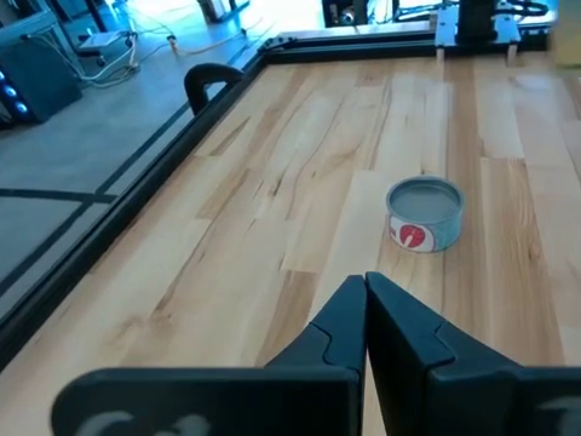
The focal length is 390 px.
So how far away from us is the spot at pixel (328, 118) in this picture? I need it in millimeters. Roughly 532 millimeters.
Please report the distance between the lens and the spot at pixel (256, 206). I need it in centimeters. Approximately 41.9 centimeters.
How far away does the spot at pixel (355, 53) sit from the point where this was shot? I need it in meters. Roughly 0.666 meters.
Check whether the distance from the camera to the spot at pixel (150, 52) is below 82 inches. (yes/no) No
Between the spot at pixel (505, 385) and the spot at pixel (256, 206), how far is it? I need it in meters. Best guess: 0.389 meters.
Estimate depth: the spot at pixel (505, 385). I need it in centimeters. 3.6 centimeters or so.
